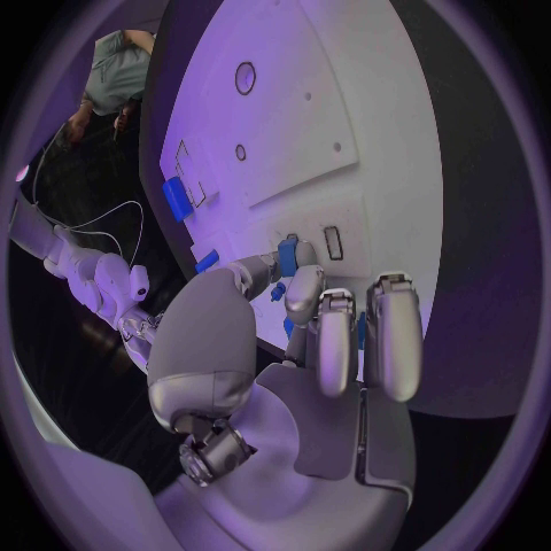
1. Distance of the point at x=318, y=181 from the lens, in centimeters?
10.4 cm
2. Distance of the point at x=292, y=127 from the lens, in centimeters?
8.7 cm
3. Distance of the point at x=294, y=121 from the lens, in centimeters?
8.4 cm
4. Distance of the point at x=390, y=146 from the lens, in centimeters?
6.4 cm
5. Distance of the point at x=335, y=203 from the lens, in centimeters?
10.0 cm
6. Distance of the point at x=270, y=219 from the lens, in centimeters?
14.7 cm
